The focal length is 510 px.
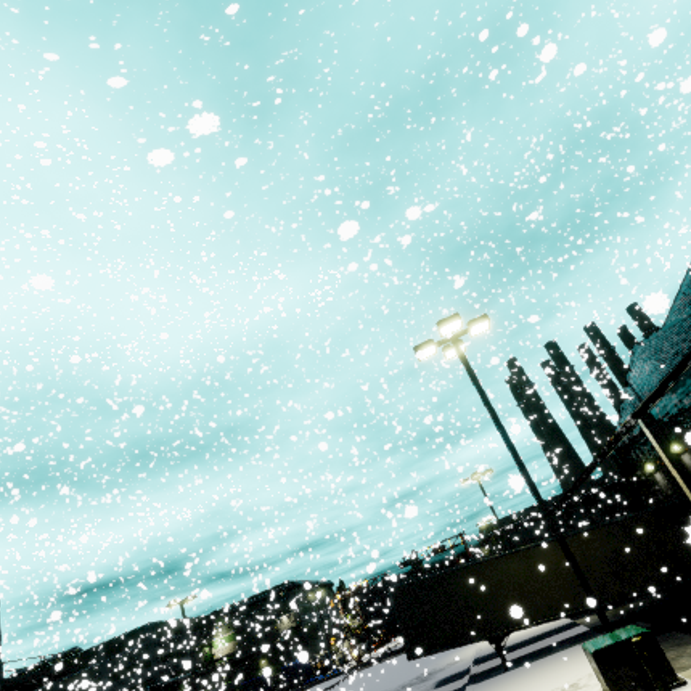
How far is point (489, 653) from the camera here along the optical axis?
25447mm

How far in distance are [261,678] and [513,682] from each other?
60.8 metres

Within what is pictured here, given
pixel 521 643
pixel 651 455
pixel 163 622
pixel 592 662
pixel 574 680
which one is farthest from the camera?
pixel 163 622

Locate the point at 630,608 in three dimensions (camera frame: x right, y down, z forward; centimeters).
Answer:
(1544, 1437, 2710)

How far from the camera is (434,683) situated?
2466cm

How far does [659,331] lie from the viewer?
75.4ft

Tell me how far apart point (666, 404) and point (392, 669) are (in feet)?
103

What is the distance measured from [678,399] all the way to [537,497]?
1477cm

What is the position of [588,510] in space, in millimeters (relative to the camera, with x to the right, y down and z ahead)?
(36282, 24997, 75470)

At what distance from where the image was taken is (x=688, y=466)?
84.4ft

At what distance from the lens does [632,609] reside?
1036 inches

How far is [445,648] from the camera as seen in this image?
19267 millimetres

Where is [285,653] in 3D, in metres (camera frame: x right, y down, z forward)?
(-8.80, 45.56, 72.64)

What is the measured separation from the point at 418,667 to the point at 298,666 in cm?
3690

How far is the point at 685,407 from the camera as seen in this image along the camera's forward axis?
23.6 m

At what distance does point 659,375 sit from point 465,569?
13407 mm

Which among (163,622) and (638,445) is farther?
(163,622)

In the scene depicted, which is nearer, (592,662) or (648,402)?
(592,662)

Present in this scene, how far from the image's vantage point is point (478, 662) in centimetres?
2344

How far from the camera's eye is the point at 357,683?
41181 millimetres

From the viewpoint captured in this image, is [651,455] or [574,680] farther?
[651,455]

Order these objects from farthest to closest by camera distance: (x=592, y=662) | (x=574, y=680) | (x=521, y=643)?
(x=521, y=643) → (x=574, y=680) → (x=592, y=662)

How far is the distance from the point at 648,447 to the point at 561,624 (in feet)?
37.0
